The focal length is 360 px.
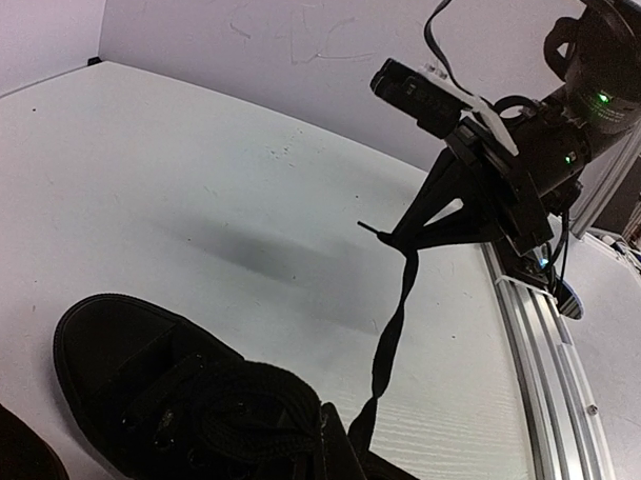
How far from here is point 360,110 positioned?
579 mm

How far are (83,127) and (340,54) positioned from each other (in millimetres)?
402

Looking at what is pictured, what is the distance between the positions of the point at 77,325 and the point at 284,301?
151 millimetres

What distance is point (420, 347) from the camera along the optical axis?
0.889 feet

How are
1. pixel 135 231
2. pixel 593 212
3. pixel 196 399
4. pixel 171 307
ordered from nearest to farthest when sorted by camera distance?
pixel 196 399 → pixel 171 307 → pixel 135 231 → pixel 593 212

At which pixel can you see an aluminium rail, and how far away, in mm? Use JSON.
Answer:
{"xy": [538, 345], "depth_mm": 303}

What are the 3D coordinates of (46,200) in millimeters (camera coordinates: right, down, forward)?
(-237, -33, 247)

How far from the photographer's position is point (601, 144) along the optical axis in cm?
17.9

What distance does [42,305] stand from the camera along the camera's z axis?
18.1 centimetres

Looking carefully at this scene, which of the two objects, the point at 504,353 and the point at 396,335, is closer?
the point at 396,335

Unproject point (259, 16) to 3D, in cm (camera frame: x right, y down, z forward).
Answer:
(-10.0, -37.0, 50.9)

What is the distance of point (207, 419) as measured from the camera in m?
0.13

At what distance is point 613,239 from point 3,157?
1625 millimetres

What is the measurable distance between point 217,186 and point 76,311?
0.717ft

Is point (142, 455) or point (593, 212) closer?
point (142, 455)

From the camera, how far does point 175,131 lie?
0.41 meters

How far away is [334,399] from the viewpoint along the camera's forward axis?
0.21m

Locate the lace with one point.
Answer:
[391,335]

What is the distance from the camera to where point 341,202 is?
404mm
